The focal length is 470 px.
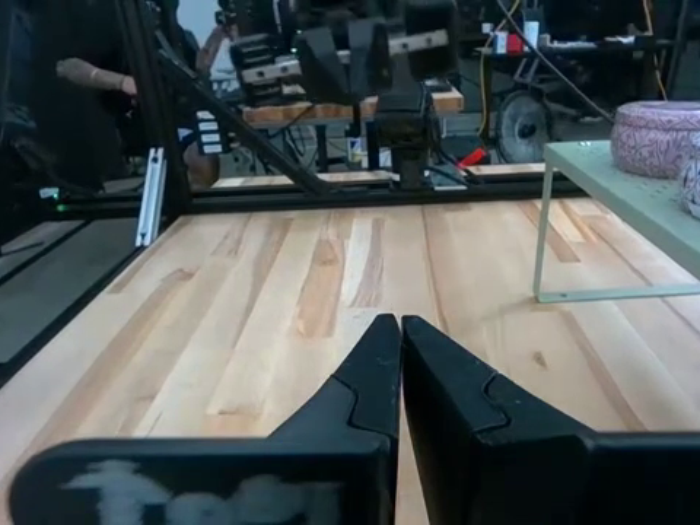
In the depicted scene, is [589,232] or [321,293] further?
[589,232]

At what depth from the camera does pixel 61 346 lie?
451mm

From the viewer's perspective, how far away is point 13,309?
228.9 centimetres

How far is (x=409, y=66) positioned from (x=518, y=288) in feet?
0.79

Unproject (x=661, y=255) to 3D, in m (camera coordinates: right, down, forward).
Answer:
(0.345, -0.007, 0.512)

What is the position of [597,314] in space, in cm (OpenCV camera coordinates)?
(22.6, 4.7, 42.6)

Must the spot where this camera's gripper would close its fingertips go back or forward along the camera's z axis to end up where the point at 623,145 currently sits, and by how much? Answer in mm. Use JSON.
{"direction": "forward", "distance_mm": 203}

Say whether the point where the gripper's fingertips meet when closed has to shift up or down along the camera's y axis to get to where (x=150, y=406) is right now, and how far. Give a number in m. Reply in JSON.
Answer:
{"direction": "down", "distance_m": 0.093}

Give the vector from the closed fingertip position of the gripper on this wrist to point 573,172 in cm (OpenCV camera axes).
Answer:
(15.0, -8.4, 23.3)

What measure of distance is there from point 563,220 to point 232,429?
1.604 ft

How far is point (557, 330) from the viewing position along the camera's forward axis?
41.1cm

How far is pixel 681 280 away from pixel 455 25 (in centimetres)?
33.6

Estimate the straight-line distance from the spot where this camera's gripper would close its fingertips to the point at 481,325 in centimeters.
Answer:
33.8

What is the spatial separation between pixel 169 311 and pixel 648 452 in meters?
0.51

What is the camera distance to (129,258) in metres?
0.62

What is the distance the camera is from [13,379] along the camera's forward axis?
41.1 cm

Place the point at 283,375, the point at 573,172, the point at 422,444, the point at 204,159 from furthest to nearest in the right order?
the point at 204,159 > the point at 283,375 > the point at 573,172 > the point at 422,444

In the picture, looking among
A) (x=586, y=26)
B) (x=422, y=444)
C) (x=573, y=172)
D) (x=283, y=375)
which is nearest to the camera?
(x=422, y=444)

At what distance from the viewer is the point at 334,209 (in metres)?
0.72

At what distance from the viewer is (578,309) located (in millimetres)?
436

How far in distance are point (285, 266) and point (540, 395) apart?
0.32 m

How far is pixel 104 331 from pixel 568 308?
44.6cm

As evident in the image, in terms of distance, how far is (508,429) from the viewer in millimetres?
59

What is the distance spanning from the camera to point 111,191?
31.52 inches

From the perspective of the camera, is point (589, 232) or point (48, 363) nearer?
point (48, 363)

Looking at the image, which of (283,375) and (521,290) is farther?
(521,290)

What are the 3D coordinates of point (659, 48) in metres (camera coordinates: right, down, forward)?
(2.467, -1.699, 3.658)
